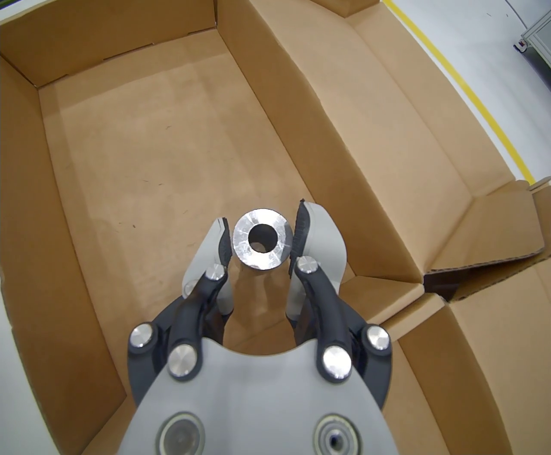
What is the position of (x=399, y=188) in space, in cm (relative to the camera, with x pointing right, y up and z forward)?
(8.9, 2.1, 13.5)

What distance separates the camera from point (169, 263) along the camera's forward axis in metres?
0.168

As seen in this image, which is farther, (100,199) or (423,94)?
(423,94)

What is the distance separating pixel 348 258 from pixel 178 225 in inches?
5.86

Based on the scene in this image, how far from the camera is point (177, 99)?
0.660 ft

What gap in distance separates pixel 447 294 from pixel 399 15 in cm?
200.4

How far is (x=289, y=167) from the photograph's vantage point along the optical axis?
195mm

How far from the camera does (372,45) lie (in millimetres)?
268

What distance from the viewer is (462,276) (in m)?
0.114

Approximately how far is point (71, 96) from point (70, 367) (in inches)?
9.46

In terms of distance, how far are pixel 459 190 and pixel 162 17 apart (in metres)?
0.362

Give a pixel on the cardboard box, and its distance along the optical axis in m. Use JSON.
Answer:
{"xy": [150, 150], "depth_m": 0.187}

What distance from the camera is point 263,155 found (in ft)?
0.642

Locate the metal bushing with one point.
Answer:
[262,247]

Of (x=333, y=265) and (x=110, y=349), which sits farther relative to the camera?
(x=110, y=349)

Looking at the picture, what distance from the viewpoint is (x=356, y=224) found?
0.151 metres

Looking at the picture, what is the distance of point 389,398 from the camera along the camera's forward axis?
0.159 metres

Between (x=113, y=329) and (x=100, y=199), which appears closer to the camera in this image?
(x=113, y=329)

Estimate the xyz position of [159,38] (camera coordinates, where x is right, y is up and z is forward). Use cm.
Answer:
(-11.7, 19.6, 20.9)
